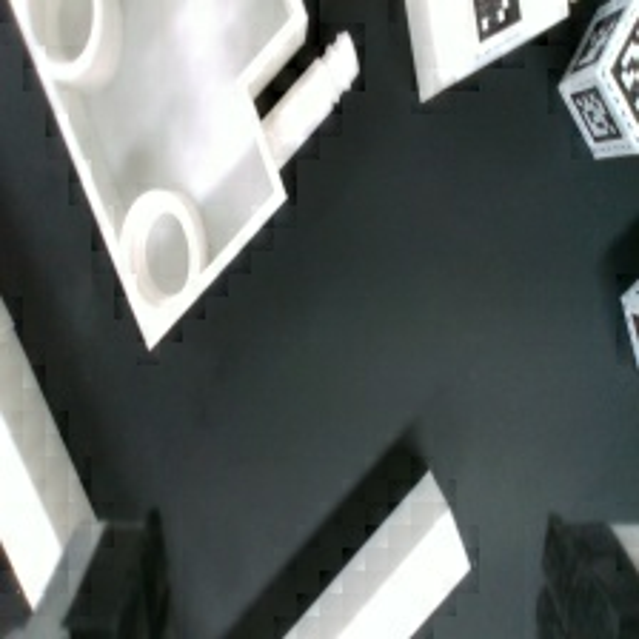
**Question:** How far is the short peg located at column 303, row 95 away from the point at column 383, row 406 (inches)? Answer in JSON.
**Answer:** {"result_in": 3.9}

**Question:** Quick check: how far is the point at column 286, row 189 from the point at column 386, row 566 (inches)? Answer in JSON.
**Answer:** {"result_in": 4.6}

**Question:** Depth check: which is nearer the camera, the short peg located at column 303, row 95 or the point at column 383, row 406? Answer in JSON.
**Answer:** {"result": "short peg located at column 303, row 95"}

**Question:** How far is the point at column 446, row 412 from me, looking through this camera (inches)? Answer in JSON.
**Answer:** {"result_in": 9.5}

